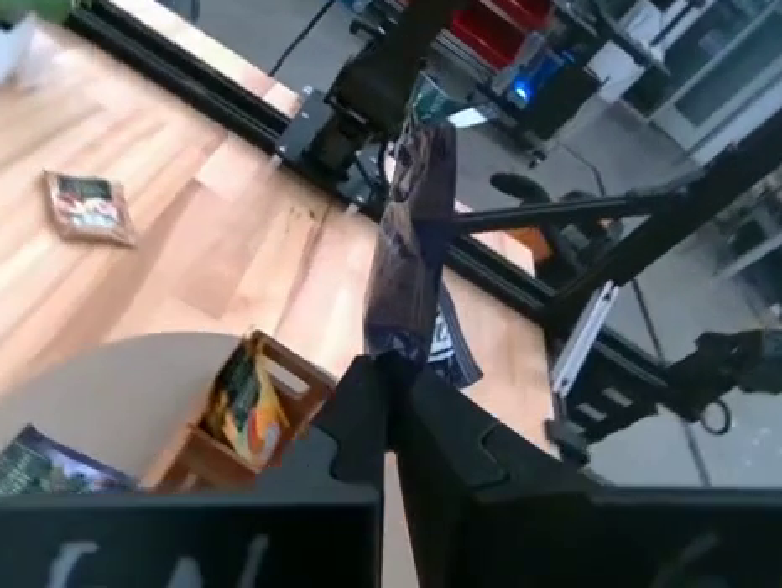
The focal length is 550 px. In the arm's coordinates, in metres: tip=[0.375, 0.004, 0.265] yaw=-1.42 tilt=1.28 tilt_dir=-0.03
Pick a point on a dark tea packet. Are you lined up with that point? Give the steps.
Dark tea packet: pixel (411, 236)
Where the gripper would land if lowered straight down: (390, 385)
Offset right in the picture ≈ -0.011 m (measured in the arm's xy plane; from this camera angle, the point appears right of the landing spot)
Offset up in the picture ≈ 0.013 m
Picture right, in the arm's axes = (cos(yaw), sin(yaw)) = (cos(-1.42), sin(-1.42)) = (0.150, -0.989)
Picture up, in the arm's axes = (-sin(yaw), cos(yaw)) = (0.989, 0.150)
Move = offset right · picture right + offset up · picture up = -0.011 · (0.150, -0.989) + 0.013 · (0.989, 0.150) = (0.011, 0.013) m
Goal = tip + move = (0.375, 0.004) + (0.011, 0.013) = (0.386, 0.017) m
Length of the move = √(0.011² + 0.013²) = 0.017 m
Lined up (within 0.02 m)? 0.017 < 0.02, so yes
